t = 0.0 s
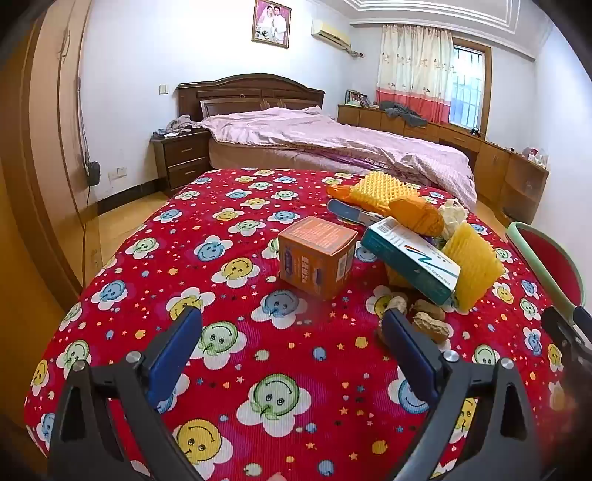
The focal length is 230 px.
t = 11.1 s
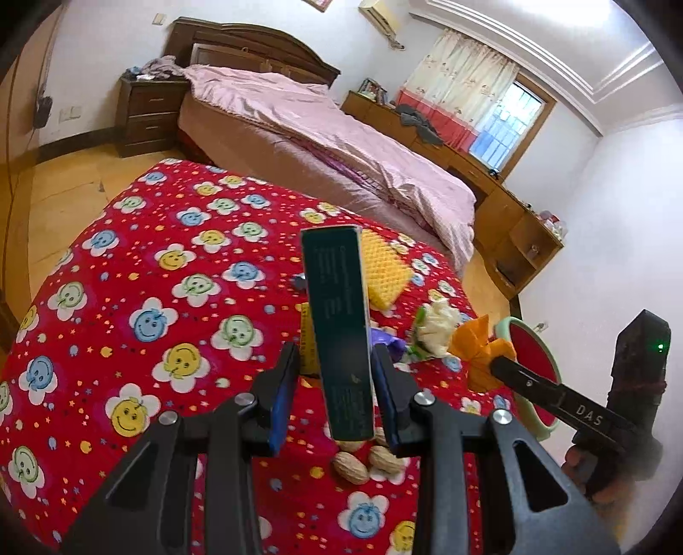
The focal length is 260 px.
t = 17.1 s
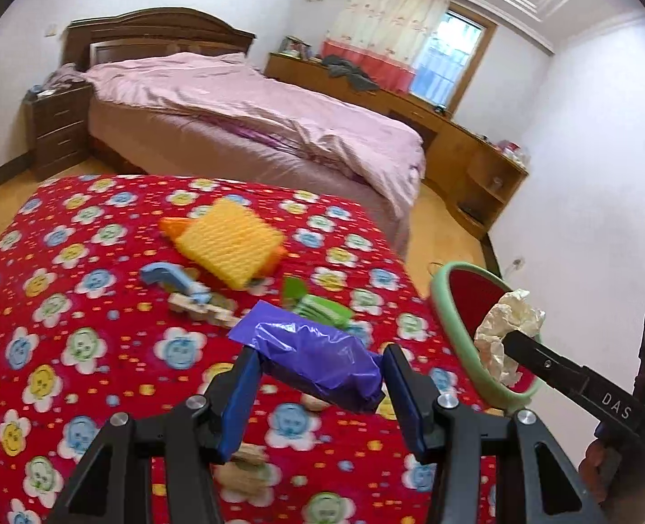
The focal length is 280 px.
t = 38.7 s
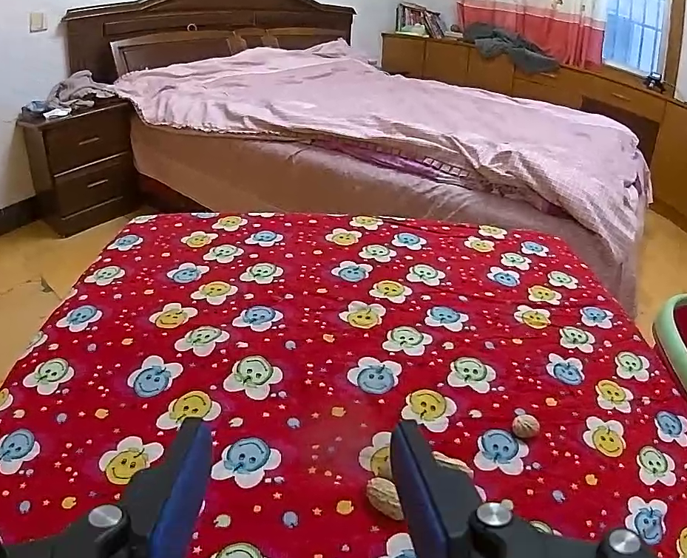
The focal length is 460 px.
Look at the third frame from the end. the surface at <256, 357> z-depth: 8 inches.
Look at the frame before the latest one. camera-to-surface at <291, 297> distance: 9 inches.
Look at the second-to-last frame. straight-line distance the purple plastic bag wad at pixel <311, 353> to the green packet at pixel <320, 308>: 5 inches.
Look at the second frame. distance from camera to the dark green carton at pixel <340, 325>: 3 inches.
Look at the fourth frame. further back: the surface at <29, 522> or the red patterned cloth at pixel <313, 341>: The red patterned cloth at pixel <313, 341>.
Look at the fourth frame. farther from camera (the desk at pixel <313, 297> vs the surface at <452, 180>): The surface at <452, 180>.
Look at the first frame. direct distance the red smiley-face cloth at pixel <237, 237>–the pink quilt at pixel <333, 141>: 42 inches.
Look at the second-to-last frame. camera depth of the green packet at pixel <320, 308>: 10 inches.
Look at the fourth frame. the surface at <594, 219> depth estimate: 33 inches.
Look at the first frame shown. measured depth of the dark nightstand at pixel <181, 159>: 62 inches.
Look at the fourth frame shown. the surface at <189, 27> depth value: 81 inches.
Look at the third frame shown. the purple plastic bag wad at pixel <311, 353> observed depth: 4 inches.
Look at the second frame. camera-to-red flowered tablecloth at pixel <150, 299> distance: 7 inches.
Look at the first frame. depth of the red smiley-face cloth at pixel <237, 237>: 9 inches.
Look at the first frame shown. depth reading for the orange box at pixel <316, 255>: 6 inches.
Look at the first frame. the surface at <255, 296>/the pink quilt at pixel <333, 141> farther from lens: The pink quilt at pixel <333, 141>.
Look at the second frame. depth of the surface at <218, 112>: 42 inches.
